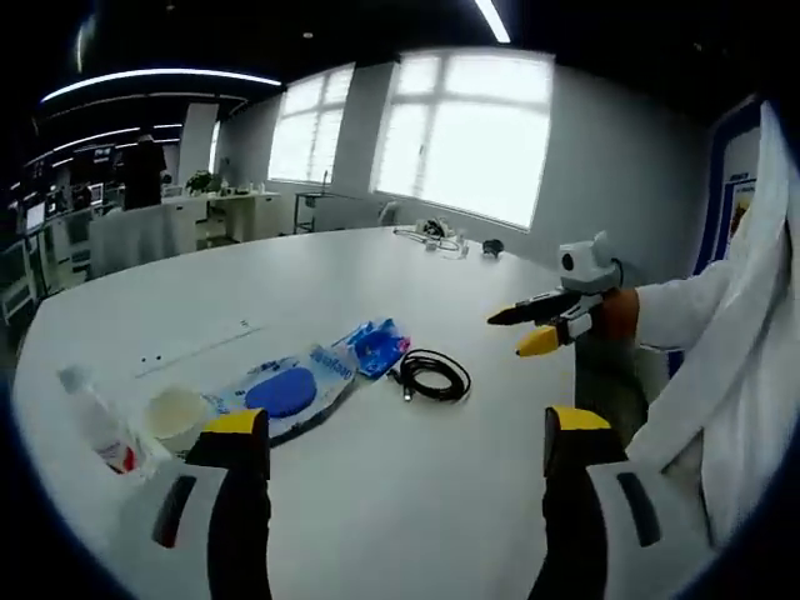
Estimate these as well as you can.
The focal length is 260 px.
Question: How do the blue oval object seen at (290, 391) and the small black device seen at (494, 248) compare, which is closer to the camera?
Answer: The blue oval object is the nearer one.

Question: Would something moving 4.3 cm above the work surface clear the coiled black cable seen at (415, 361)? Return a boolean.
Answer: true

